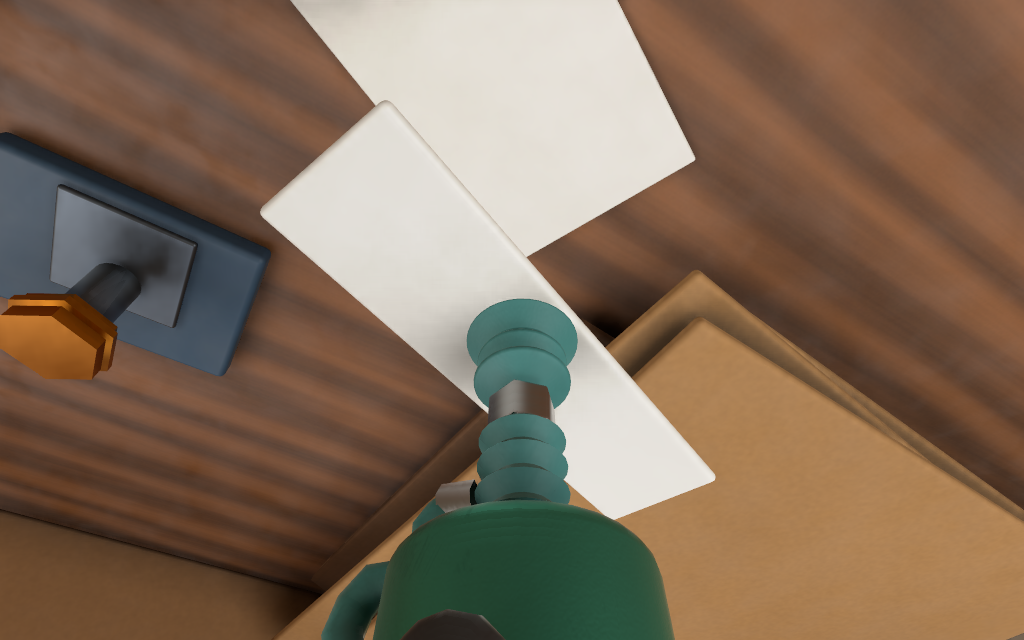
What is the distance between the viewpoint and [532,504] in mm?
69

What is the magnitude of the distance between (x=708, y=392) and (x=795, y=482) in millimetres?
103

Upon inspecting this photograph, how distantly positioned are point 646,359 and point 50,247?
1.113ft

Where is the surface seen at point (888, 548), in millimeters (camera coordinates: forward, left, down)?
(381, -260, 158)

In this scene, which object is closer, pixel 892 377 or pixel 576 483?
pixel 576 483

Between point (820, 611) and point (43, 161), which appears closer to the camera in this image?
point (43, 161)

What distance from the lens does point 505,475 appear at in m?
0.088

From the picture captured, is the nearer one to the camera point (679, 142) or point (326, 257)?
point (326, 257)

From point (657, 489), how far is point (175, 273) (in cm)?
29.2

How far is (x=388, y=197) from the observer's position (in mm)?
102

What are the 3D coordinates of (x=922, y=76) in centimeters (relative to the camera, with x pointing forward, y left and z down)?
(26.3, -19.6, -11.6)

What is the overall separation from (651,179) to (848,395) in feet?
0.562

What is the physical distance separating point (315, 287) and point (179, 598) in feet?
1.254

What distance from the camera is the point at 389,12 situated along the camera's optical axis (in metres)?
0.246

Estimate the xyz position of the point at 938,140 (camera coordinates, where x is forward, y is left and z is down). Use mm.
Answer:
(282, -218, -92)

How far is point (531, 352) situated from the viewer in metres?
0.107

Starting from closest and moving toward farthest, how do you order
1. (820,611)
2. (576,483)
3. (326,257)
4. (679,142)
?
(326,257), (576,483), (679,142), (820,611)

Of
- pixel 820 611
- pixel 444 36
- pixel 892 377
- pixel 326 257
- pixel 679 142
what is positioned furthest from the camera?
pixel 820 611

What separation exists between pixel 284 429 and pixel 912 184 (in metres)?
0.441

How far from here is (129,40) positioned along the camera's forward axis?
0.257 meters

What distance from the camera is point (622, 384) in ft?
0.431

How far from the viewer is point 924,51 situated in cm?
25.6

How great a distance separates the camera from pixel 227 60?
0.860ft
